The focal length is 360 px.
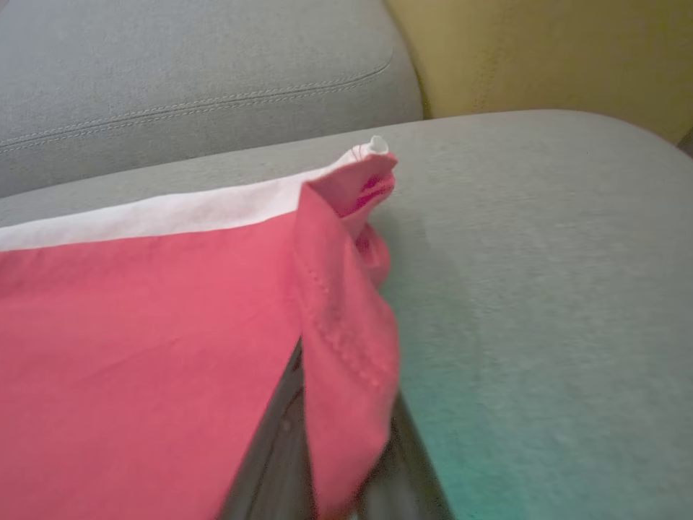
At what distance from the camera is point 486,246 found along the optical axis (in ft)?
0.588

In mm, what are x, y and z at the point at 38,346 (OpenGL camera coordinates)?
(-139, -39, -149)

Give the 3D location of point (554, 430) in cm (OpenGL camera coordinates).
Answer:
(7.6, -6.3, -12.7)

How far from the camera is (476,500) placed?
0.371 feet

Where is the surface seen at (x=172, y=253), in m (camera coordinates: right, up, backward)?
(-0.089, 0.003, -0.179)

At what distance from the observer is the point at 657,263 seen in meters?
0.174

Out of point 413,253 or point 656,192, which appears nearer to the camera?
point 413,253

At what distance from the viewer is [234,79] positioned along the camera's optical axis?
1.106 feet

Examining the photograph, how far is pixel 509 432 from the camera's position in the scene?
127mm

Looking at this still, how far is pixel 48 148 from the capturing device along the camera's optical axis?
0.326 metres

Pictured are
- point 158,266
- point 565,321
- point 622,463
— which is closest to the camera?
point 622,463

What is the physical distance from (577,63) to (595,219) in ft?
0.677

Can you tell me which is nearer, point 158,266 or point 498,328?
point 498,328

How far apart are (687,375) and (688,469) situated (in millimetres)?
38

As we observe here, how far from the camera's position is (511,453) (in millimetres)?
123

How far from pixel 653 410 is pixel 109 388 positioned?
8.35 inches

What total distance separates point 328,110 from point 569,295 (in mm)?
276

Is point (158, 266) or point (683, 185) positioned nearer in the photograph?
point (158, 266)

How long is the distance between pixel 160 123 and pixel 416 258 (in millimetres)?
289

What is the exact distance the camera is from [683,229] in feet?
0.624

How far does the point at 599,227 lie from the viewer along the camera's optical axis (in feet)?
0.619

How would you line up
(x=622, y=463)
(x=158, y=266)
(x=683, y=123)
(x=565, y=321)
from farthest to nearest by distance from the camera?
(x=683, y=123), (x=158, y=266), (x=565, y=321), (x=622, y=463)

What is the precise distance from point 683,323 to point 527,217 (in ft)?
0.269
